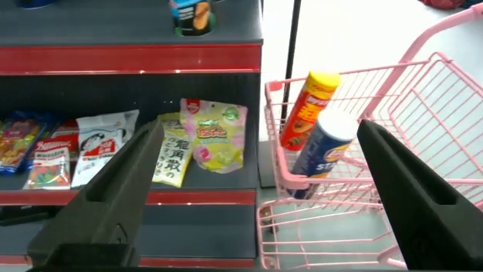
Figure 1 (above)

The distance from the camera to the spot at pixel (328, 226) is 110.9 centimeters.
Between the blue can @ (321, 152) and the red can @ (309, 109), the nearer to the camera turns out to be the blue can.
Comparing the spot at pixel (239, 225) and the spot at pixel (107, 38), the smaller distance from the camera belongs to the spot at pixel (107, 38).
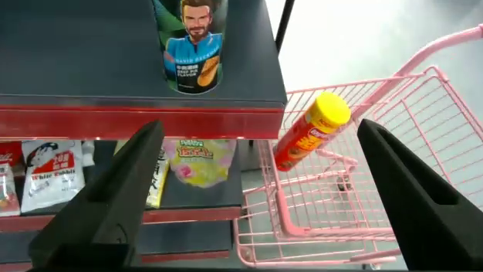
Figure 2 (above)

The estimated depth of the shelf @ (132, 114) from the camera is 26.1 centimeters.
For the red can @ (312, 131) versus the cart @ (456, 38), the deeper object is the cart.
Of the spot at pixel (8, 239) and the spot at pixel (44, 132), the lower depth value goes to the spot at pixel (44, 132).
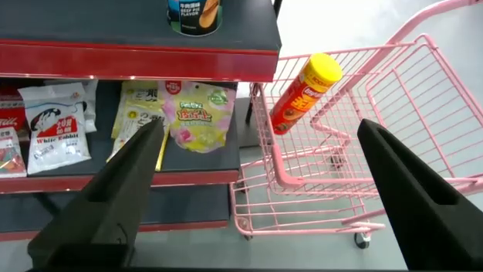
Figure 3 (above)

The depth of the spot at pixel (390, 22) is 203.4 centimeters.
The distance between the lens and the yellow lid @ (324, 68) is 46.8 centimeters.
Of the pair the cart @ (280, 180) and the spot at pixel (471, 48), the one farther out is the spot at pixel (471, 48).
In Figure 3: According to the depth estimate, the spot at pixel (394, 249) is 114.9 centimeters from the camera.
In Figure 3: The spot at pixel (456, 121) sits 155.7 centimeters from the camera.
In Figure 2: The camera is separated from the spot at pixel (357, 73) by 177.8 centimeters.
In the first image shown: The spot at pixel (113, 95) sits 81.9 centimeters from the camera.
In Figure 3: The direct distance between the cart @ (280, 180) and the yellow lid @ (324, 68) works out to 21.6 centimeters.
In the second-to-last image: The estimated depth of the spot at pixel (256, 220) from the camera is 108.7 centimeters.
